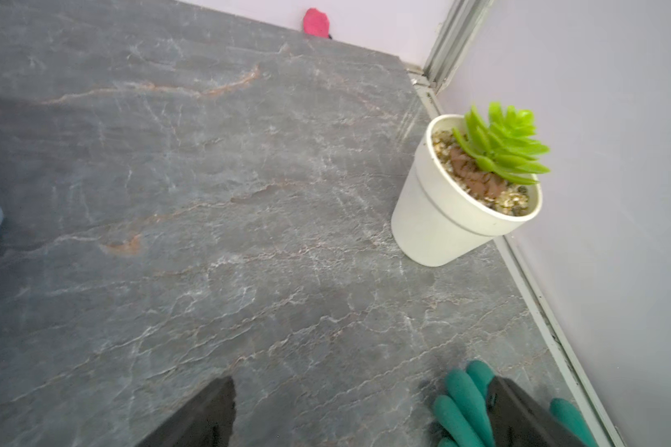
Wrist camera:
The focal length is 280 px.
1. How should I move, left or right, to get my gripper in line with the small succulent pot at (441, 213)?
Right
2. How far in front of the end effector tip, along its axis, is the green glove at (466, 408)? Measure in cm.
About 4.7 centimeters
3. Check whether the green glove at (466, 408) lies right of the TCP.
Yes
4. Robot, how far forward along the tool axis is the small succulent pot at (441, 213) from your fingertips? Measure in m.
About 0.115 meters
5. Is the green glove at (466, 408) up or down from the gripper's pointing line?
Down
